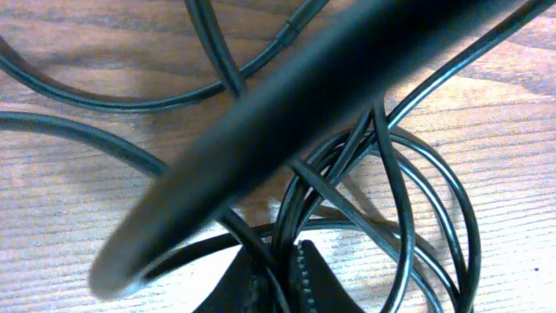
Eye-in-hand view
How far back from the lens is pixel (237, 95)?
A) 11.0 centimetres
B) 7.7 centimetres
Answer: A
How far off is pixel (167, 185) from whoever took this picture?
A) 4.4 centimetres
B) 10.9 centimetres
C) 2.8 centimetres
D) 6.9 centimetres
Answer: B
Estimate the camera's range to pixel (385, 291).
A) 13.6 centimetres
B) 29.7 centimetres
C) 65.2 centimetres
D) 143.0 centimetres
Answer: A
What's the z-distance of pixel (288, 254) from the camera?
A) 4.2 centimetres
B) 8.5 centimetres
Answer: B
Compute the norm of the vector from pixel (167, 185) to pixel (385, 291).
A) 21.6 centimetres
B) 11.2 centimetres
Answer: B
